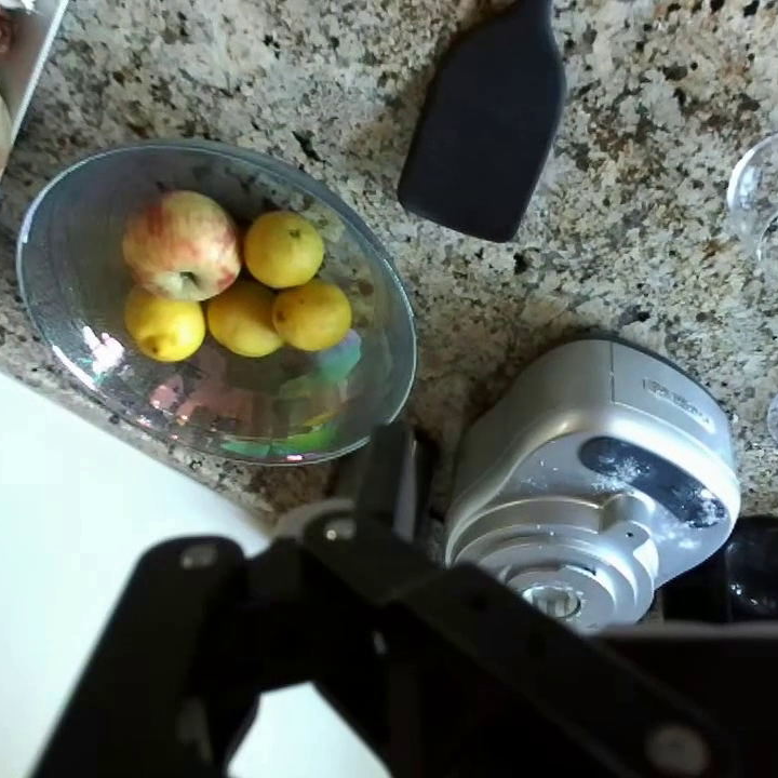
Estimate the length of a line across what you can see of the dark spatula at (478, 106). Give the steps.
True size: about 9.1 cm
Endpoints: (429, 91), (554, 131)
Apparent size = sqrt((554 - 429)^2 + (131 - 91)^2) = 131 px
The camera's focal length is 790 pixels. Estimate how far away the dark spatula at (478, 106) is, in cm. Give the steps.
Depth = focal length * true size / apparent size = 790 * 9.1 / 131 = 54.9 cm
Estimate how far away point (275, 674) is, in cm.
11.5
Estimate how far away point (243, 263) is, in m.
0.620
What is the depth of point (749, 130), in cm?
55.6
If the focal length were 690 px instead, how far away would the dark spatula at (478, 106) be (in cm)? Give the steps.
Depth = focal length * true size / apparent size = 690 * 9.1 / 131 = 47.9 cm
